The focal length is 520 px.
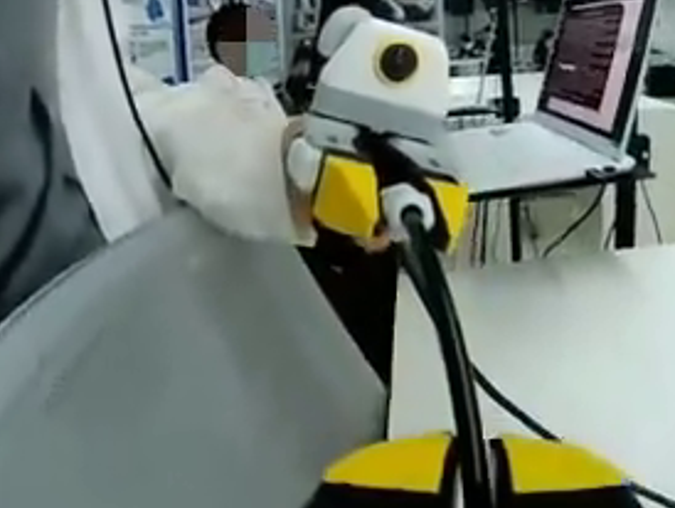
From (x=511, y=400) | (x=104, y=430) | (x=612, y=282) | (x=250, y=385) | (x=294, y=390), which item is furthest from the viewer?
(x=612, y=282)

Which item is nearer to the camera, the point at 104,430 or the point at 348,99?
the point at 104,430

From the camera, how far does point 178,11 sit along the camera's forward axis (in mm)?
2387

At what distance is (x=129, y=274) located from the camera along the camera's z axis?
0.300m

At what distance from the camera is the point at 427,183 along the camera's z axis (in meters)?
0.222

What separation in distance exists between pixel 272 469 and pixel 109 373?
0.134m

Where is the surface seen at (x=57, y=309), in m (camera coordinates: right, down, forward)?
(-0.147, 0.031, 0.241)

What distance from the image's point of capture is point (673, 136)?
5.704 feet

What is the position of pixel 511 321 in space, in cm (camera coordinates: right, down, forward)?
(19.4, 7.9, 56.5)

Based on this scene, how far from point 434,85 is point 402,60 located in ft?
0.077

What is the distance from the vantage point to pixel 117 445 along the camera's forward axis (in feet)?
0.813

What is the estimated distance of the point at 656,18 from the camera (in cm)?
48.2

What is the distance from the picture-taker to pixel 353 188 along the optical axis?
0.689 ft

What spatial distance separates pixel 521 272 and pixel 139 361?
1.744 feet

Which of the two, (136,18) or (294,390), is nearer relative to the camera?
(294,390)

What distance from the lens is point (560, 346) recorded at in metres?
0.498

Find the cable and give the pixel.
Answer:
(439, 326)

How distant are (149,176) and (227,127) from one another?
0.068m
